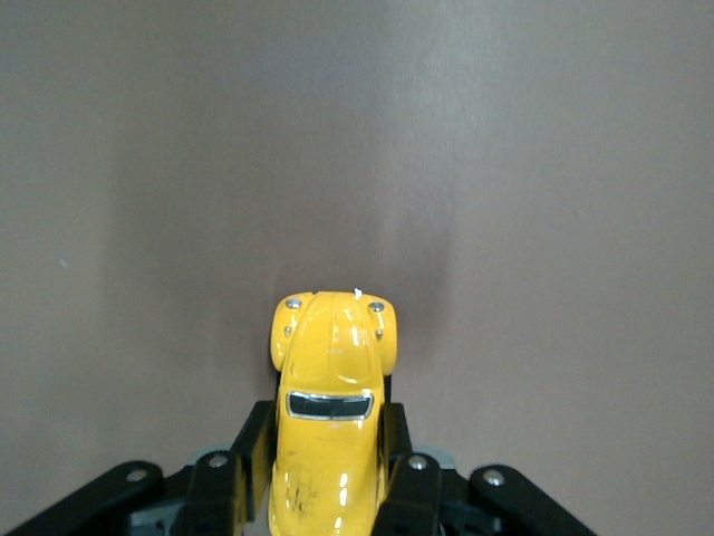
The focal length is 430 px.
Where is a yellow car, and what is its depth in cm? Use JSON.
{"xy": [333, 340], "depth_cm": 15.2}
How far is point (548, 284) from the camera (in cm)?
18.0
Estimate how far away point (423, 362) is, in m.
0.18
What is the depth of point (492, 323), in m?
0.18
